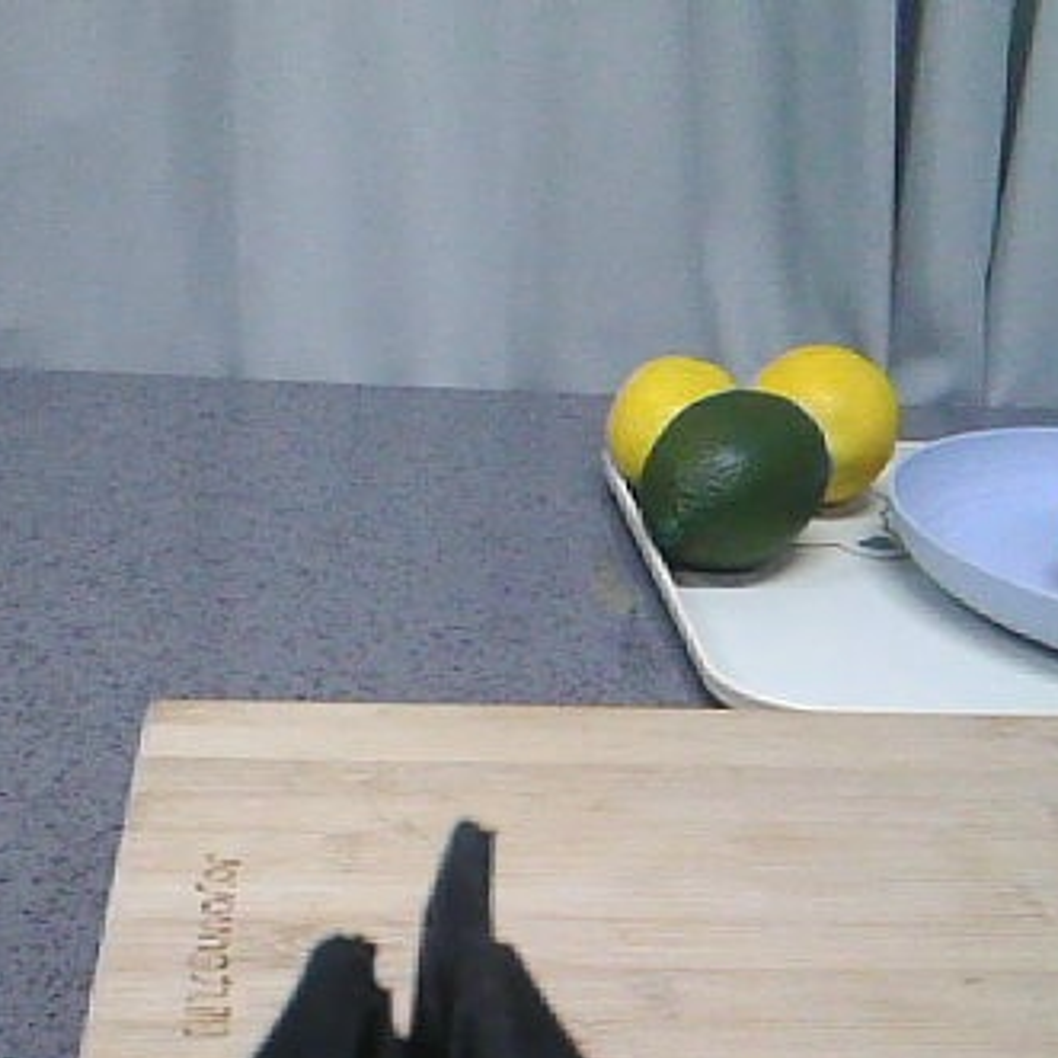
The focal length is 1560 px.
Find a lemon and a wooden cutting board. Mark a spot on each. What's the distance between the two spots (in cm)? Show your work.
Lemon: at (829, 413), depth ≈ 65.6 cm
Wooden cutting board: at (685, 867), depth ≈ 41.0 cm
Offset in the image plane ≈ 19.1 cm
Depth offset = 65.6 - 41.0 = 24.6 cm
Straight-line distance = √(offset in the image plane² + depth offset²) = √(19.1² + 24.6²) = 31.1 cm
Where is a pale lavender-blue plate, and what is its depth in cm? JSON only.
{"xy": [1005, 529], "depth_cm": 67.8}
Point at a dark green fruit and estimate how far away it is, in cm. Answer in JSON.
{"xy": [739, 477], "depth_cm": 58.8}
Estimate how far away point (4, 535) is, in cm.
62.7
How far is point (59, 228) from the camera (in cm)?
78.2
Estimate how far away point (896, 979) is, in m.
0.374
